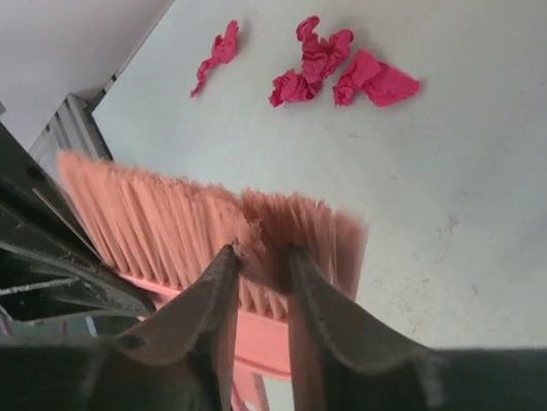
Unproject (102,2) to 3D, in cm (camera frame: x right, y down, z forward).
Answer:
(-25.7, -30.5, 66.2)

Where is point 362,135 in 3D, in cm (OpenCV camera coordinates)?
(8.3, -6.6, 42.0)

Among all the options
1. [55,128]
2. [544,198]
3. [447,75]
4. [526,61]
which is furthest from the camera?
[55,128]

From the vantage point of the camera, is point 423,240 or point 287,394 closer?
point 423,240

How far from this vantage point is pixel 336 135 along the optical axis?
436mm

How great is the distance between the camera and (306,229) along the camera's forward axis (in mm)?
141

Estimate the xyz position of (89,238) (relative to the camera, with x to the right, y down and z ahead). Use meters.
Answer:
(-0.085, 0.015, 0.203)

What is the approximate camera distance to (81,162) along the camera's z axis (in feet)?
0.550

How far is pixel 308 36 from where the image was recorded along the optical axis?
0.433 meters

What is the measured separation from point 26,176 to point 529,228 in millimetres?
328

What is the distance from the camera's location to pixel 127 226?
0.576ft

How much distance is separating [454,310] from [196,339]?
1.029 feet

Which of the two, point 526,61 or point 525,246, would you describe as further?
point 526,61

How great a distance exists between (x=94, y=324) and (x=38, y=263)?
0.404 metres

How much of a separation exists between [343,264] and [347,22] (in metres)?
0.376

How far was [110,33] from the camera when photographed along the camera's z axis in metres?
0.704

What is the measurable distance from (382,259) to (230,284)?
0.926 feet

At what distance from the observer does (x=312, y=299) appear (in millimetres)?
100

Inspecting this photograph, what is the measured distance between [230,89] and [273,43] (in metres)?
0.073

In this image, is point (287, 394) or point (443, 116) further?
point (287, 394)

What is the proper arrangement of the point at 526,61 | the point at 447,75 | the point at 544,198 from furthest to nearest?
the point at 447,75
the point at 526,61
the point at 544,198

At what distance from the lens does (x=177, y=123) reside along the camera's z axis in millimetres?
573

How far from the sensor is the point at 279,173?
0.465 m
